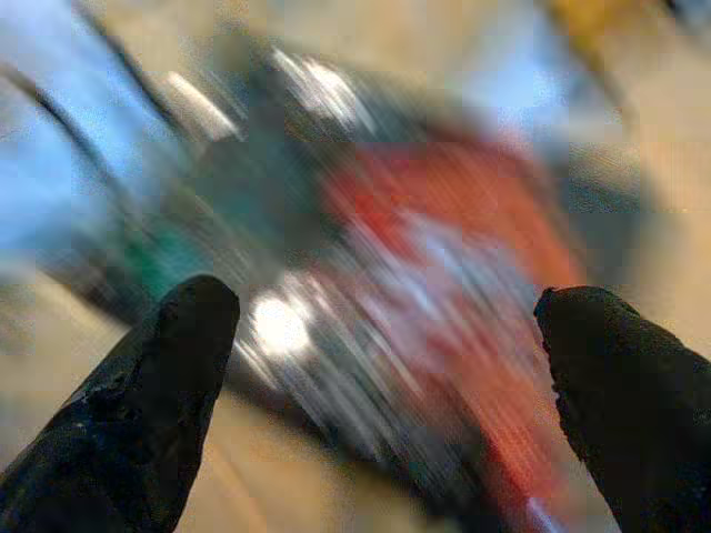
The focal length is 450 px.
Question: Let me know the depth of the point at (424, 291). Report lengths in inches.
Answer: Roughly 7.5 in

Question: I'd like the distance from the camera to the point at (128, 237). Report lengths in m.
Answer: Roughly 0.205 m

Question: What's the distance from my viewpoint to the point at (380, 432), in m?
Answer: Roughly 0.168 m

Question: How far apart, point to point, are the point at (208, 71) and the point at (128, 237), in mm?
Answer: Roughly 91 mm

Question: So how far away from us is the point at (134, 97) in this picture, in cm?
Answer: Roughly 22.2 cm

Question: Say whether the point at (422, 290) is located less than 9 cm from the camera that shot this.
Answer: Nope

